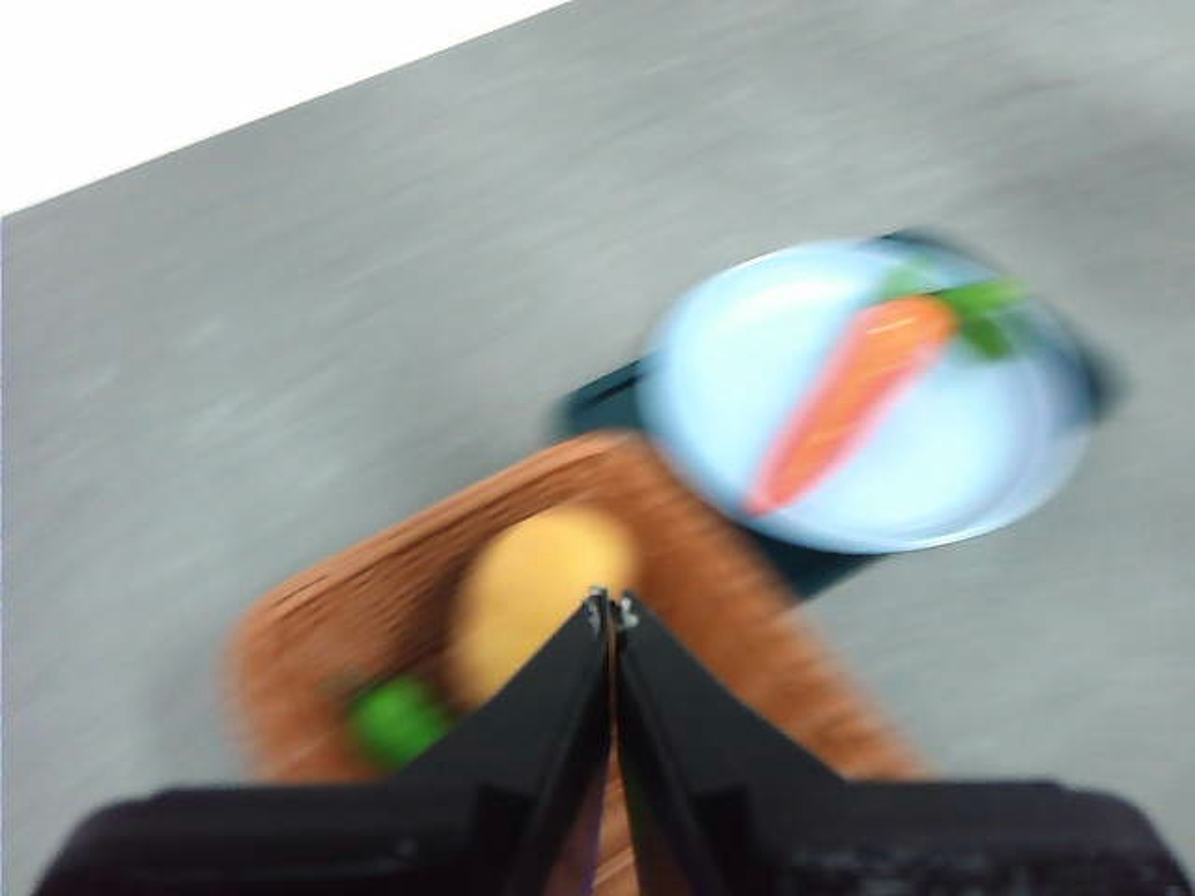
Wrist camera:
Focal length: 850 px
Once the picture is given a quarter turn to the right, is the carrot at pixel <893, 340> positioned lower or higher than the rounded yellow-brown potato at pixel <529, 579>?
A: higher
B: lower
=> B
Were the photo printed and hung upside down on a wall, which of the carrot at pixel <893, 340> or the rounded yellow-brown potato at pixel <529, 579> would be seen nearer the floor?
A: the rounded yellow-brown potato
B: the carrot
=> B
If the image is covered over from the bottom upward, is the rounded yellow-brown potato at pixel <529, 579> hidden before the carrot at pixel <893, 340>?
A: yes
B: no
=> A
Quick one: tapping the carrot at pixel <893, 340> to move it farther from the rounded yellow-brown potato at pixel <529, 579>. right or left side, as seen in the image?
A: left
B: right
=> A
